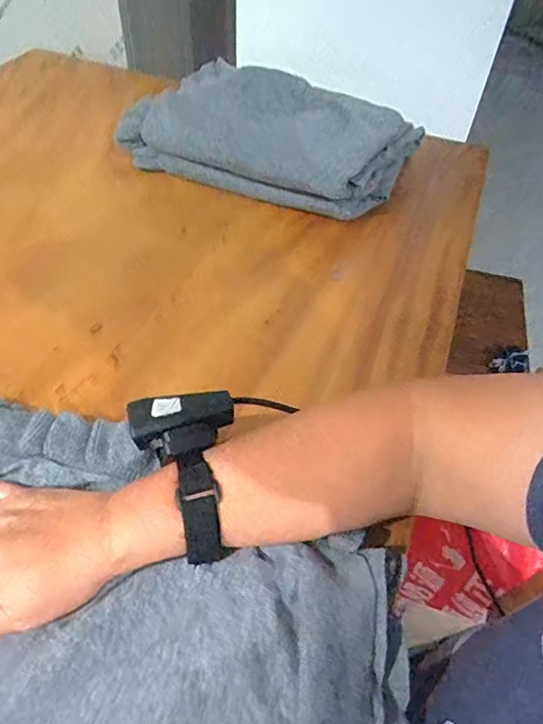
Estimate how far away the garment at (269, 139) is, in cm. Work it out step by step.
Opposite edges: (138, 100), (401, 170)
True span ≈ 34.2 cm
Span in the image = √((401 - 138)² + (170 - 100)²) = 272 px
Focal length ≈ 510 px
Depth = focal length · true span / span in the image = 510 · 34.2 / 272 = 64.1 cm
